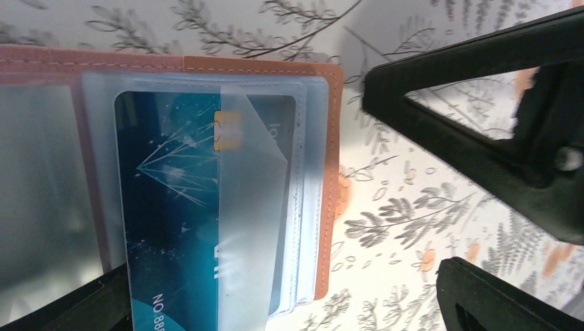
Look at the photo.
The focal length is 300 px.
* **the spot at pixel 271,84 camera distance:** 9.4 cm.
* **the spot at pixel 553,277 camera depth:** 34.7 cm.
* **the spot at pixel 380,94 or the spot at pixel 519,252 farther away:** The spot at pixel 519,252.
